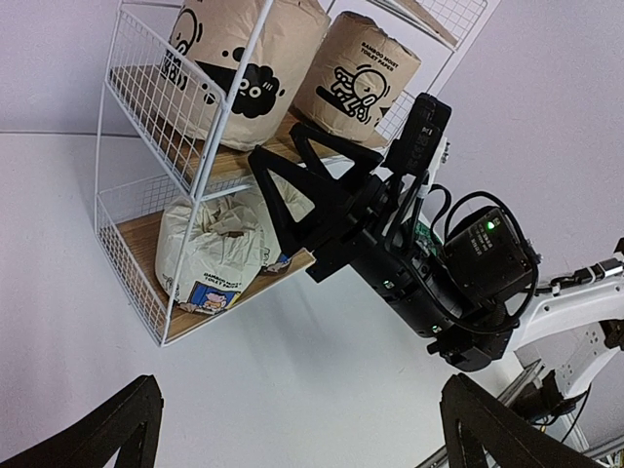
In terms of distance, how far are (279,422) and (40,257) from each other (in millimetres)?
379

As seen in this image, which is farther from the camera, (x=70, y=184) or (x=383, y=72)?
(x=70, y=184)

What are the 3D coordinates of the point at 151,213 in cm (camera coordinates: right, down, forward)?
(-23.9, -2.5, 48.7)

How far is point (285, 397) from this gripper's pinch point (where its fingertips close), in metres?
0.34

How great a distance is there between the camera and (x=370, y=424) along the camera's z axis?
1.320ft

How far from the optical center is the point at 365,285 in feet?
1.95

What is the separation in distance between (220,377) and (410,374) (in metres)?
0.31

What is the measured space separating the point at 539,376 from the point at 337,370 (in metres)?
0.57

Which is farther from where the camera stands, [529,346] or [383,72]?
[529,346]

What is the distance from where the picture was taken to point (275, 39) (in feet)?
0.62

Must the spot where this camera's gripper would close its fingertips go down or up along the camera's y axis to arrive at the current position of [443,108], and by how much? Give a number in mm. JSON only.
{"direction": "up", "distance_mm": 125}

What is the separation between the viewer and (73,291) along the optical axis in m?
0.35

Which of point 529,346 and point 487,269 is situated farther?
point 529,346

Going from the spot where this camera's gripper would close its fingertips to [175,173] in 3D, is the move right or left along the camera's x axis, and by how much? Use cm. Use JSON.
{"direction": "left", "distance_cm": 9.1}

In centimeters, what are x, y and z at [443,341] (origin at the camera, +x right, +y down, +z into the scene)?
(12.3, 9.9, 26.3)

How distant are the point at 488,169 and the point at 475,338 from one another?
676 millimetres

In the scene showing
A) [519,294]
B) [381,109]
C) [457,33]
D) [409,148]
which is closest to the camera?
[409,148]

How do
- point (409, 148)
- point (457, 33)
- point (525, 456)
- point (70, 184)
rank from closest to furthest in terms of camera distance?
point (525, 456) < point (409, 148) < point (70, 184) < point (457, 33)

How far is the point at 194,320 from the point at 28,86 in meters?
0.53

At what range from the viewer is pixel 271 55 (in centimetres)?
19.7

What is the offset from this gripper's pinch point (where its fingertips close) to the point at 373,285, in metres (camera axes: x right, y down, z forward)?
(0.056, -0.009, 0.160)

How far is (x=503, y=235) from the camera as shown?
0.20 meters

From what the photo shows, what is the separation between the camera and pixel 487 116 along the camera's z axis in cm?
76.4

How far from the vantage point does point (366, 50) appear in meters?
0.28

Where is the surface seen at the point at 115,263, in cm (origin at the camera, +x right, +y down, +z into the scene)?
(-25.1, 4.7, 39.5)

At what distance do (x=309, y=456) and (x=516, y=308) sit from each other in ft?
0.95

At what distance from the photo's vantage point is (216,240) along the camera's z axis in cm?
33.9
